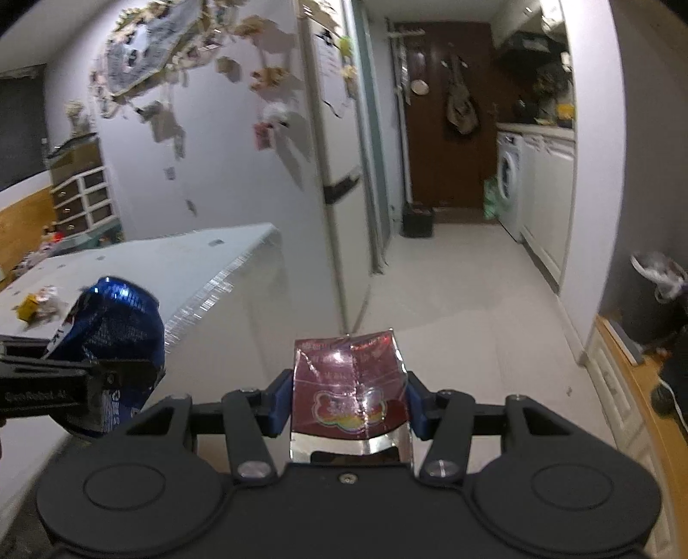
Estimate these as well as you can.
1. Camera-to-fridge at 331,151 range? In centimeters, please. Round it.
109 centimeters
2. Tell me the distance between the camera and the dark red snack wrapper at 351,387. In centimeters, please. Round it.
12 centimeters
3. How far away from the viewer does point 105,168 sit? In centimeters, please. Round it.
118 centimeters
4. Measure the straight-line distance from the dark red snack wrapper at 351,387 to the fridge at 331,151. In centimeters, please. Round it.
113 centimeters
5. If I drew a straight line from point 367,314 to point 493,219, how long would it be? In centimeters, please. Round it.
187 centimeters
